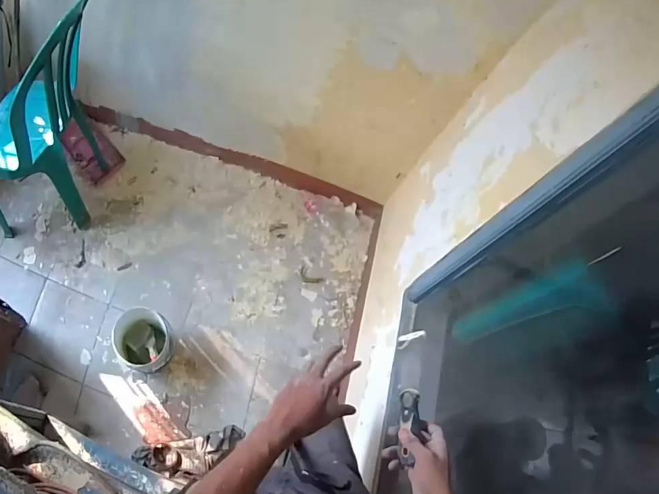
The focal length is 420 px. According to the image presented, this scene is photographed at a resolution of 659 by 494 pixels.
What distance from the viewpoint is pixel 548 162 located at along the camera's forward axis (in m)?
0.652

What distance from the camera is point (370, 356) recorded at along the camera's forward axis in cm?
121.8

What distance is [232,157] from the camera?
5.600 ft

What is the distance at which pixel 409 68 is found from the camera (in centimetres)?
114.9

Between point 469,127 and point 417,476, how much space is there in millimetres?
930

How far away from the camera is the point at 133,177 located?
1.537 meters

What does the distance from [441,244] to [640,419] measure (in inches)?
60.92

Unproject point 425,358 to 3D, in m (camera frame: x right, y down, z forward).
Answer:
(0.248, 0.293, 1.041)

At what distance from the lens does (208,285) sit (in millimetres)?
1480

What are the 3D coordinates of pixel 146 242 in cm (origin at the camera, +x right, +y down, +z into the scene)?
(-70.2, -3.1, 147.6)

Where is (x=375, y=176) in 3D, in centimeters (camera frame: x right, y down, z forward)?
(17.3, -27.5, 160.2)

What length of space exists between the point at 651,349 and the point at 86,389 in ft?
7.788

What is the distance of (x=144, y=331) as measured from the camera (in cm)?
123.3

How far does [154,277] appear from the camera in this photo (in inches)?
56.52

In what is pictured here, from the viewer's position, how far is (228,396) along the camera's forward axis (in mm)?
1308

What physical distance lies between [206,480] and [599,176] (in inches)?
26.76
